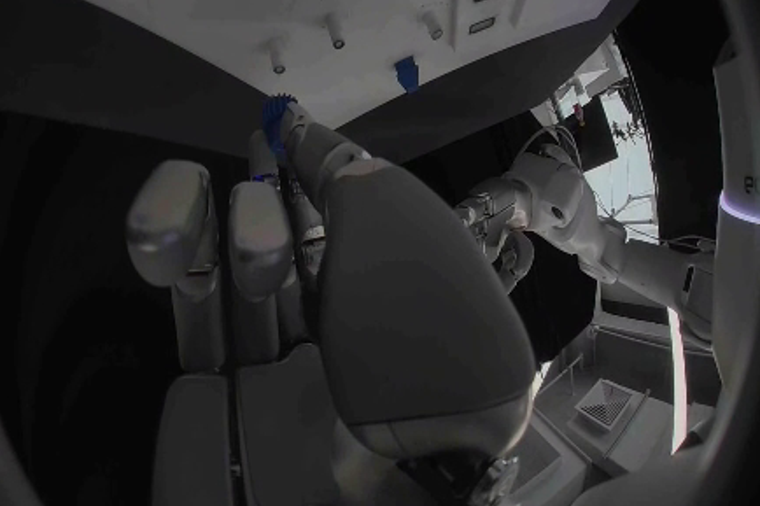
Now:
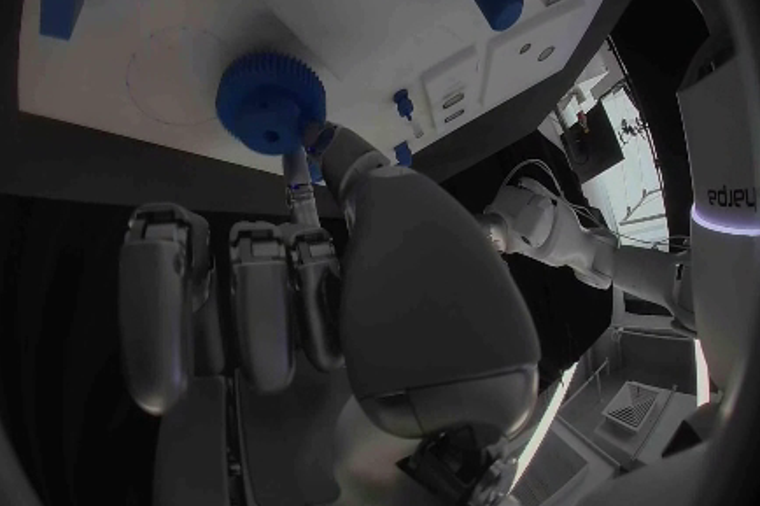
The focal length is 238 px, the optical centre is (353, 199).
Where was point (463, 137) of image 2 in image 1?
[475, 80]
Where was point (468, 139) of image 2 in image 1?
[480, 86]
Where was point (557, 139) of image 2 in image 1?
[551, 127]
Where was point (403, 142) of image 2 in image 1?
[408, 56]
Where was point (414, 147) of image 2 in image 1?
[419, 74]
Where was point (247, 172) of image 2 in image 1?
[171, 52]
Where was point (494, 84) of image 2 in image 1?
out of view
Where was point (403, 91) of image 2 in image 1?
out of view
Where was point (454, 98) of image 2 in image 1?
out of view
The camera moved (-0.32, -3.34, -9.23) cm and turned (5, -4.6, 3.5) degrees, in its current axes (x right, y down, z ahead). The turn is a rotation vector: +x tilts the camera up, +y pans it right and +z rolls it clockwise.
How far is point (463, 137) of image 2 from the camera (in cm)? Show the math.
Same point in image 1: (475, 80)
Lens distortion: too large to triangulate
Estimated depth ~ 38.0 cm
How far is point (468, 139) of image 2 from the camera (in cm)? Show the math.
Same point in image 1: (480, 86)
Lens distortion: too large to triangulate
Estimated depth ~ 40.1 cm
